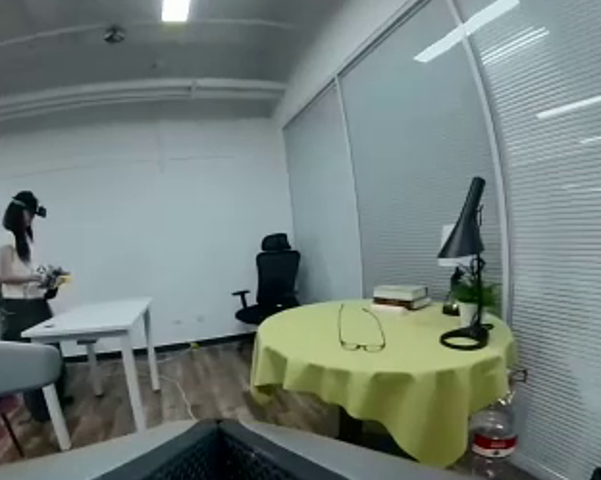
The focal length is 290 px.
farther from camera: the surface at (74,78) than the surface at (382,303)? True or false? true
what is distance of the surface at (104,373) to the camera 7.0 ft.
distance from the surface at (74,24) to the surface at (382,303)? It's about 12.6 ft.
